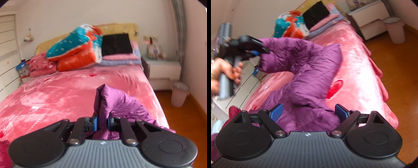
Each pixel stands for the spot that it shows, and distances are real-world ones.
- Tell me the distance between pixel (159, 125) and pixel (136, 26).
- They're about 1318mm apart.
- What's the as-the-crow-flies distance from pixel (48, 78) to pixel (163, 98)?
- Roughly 1492mm.
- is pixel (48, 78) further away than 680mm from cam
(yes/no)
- yes
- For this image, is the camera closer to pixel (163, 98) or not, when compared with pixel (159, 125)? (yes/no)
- no
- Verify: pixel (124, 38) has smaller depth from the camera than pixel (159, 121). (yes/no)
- no
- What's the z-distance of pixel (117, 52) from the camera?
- 988mm from the camera.
